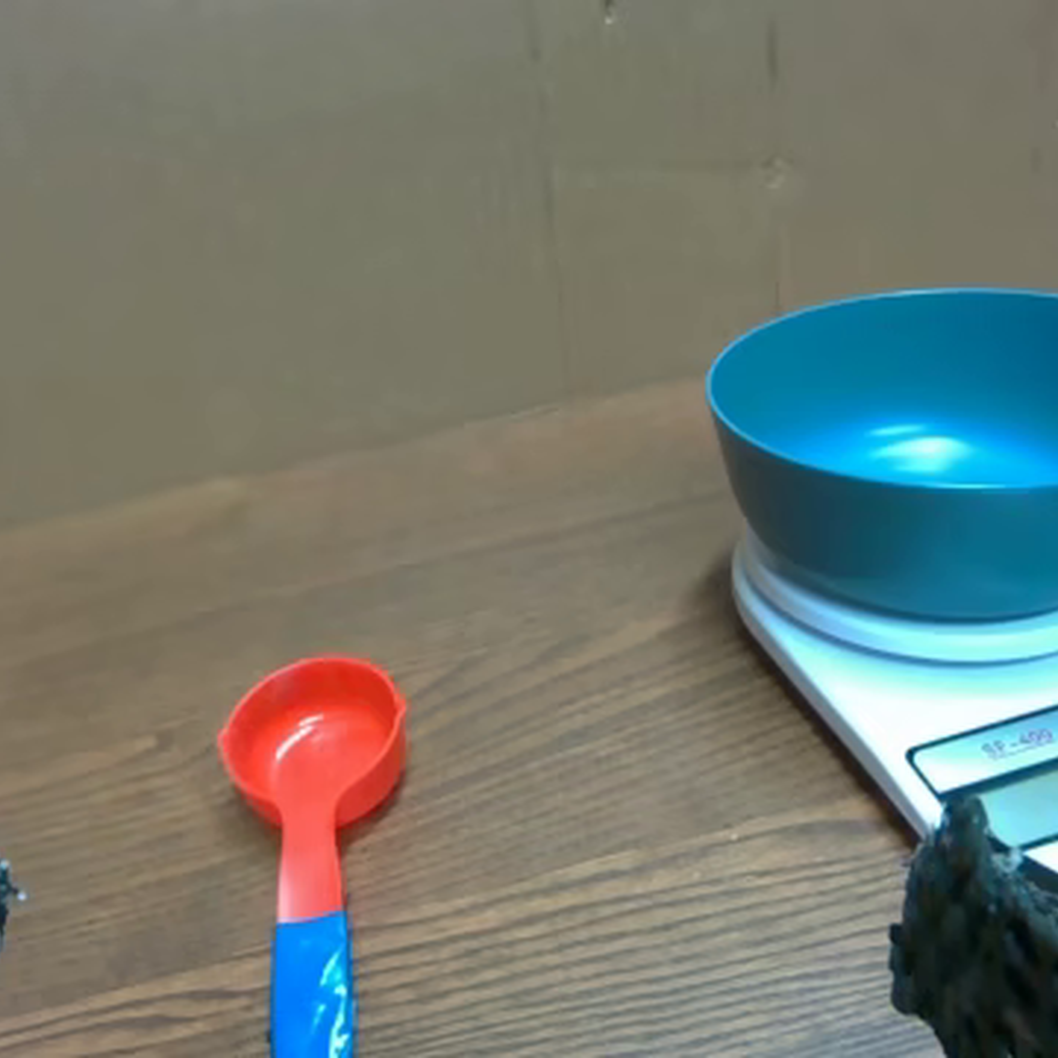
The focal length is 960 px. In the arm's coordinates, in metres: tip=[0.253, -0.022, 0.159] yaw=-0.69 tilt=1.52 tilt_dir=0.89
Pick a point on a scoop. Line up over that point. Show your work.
Scoop: pixel (310, 745)
Spot straight below the gripper: below the picture
Offset right in the picture ≈ -0.082 m
Offset up in the picture ≈ 0.200 m
Picture right, in the arm's axes = (cos(yaw), sin(yaw)) = (cos(-0.69), sin(-0.69)) = (0.771, -0.637)
Picture up, in the arm's axes = (-sin(yaw), cos(yaw)) = (0.637, 0.771)
Move = offset right * picture right + offset up * picture up = -0.082 * (0.771, -0.637) + 0.200 * (0.637, 0.771) = (0.064, 0.206) m
Goal = tip + move = (0.253, -0.022) + (0.064, 0.206) = (0.317, 0.184) m
Distance to move = sqrt(0.064^2 + 0.206^2) = 0.216 m
Already lined up (within 0.02 m)? 0.216 >= 0.02, so no
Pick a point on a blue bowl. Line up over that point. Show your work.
Blue bowl: pixel (977, 430)
Spot straight below the gripper: below the picture
Offset right in the picture ≈ 0.197 m
Offset up in the picture ≈ 0.303 m
Picture right, in the arm's axes = (cos(yaw), sin(yaw)) = (cos(-0.69), sin(-0.69)) = (0.771, -0.637)
Picture up, in the arm's axes = (-sin(yaw), cos(yaw)) = (0.637, 0.771)
Move = offset right * picture right + offset up * picture up = 0.197 * (0.771, -0.637) + 0.303 * (0.637, 0.771) = (0.345, 0.108) m
Goal = tip + move = (0.253, -0.022) + (0.345, 0.108) = (0.598, 0.086) m
Distance to move = sqrt(0.345^2 + 0.108^2) = 0.362 m
Already lined up (within 0.02 m)? 0.362 >= 0.02, so no
